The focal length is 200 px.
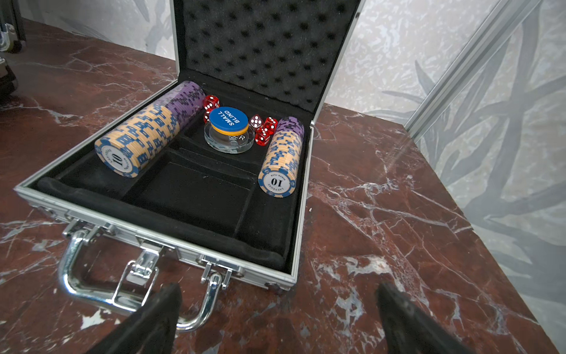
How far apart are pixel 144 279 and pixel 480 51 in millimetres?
579

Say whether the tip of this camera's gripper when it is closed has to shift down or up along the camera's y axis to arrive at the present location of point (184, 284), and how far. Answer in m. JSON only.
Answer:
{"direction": "down", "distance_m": 0.026}

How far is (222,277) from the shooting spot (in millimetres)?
139

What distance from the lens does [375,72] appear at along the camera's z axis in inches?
16.57

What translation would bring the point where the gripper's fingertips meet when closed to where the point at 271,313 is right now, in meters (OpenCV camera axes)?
(-0.004, 0.048, 0.060)

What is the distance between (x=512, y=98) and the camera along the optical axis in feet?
1.03

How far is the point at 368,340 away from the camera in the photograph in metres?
0.16

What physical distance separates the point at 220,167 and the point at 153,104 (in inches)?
3.62

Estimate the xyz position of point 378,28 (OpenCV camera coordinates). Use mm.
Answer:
(191, -261, 371)

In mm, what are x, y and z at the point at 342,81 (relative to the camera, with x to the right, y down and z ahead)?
(146, -199, 438)

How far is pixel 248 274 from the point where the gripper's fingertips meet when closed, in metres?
0.06

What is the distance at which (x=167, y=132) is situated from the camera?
0.688ft

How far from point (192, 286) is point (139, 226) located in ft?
0.19

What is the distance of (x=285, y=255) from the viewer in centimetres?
16.1

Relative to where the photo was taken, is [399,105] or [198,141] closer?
[198,141]

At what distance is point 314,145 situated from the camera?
31.8 cm

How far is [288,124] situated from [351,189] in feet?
0.39

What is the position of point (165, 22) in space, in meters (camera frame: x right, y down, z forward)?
(-0.213, -0.278, 0.381)

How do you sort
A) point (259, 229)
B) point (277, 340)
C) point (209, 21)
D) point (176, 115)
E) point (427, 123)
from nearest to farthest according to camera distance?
1. point (277, 340)
2. point (259, 229)
3. point (176, 115)
4. point (209, 21)
5. point (427, 123)

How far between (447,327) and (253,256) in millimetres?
192

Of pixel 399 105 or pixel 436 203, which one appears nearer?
pixel 436 203

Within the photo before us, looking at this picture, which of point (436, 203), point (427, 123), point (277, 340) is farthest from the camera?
point (427, 123)

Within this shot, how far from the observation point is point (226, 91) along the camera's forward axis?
280mm

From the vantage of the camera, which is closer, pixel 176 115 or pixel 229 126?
pixel 176 115

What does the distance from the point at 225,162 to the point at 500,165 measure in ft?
1.39

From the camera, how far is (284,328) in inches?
5.95

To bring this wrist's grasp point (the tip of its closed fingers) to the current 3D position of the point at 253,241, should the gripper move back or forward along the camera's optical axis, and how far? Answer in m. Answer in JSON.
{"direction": "forward", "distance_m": 0.087}
